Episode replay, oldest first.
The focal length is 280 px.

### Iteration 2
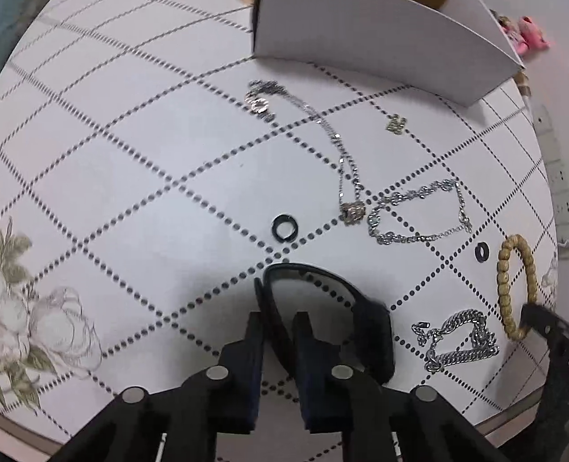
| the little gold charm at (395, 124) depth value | 158 millimetres |
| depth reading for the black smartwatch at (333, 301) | 134 millimetres |
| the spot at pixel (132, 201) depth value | 125 millimetres |

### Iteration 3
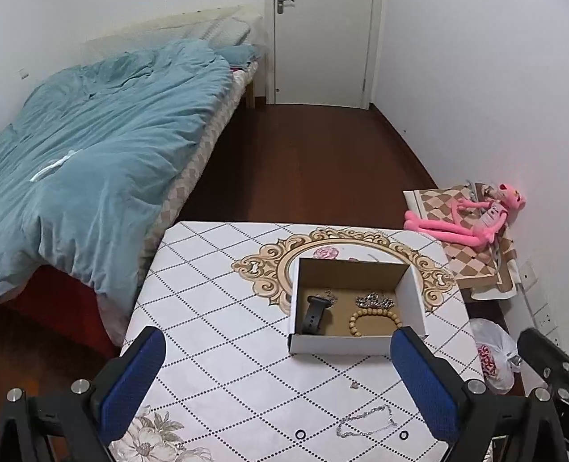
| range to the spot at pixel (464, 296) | 745 millimetres |
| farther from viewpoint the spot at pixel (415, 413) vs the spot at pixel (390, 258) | The spot at pixel (390, 258) |
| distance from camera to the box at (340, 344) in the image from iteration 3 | 317 millimetres |

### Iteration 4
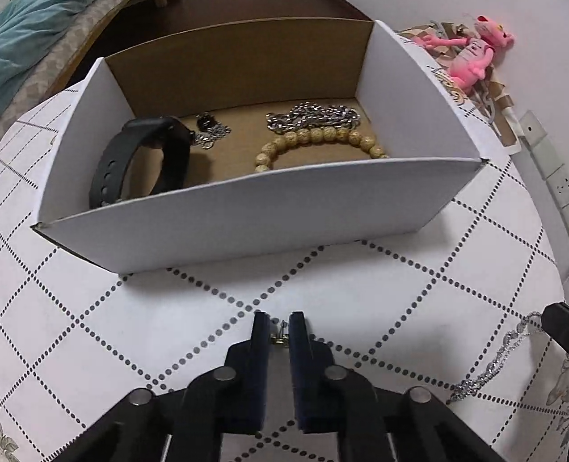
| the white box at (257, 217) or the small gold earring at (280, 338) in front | The white box |

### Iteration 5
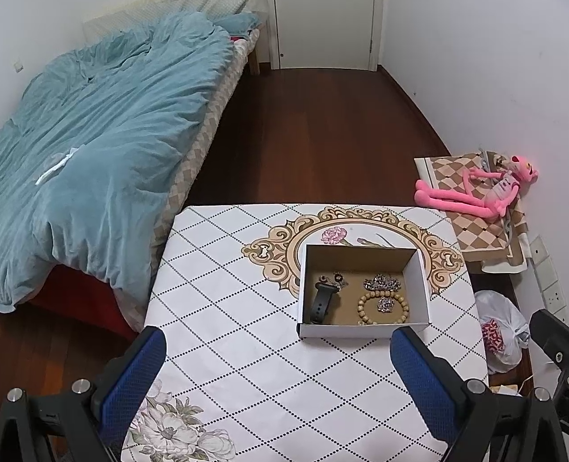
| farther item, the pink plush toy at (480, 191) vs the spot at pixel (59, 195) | The pink plush toy at (480, 191) |
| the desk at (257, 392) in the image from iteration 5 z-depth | 333 millimetres |
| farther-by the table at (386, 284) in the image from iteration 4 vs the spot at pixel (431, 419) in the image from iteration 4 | 84 millimetres |
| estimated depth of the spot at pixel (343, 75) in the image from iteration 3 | 2089 millimetres |
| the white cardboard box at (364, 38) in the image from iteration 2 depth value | 130 millimetres |
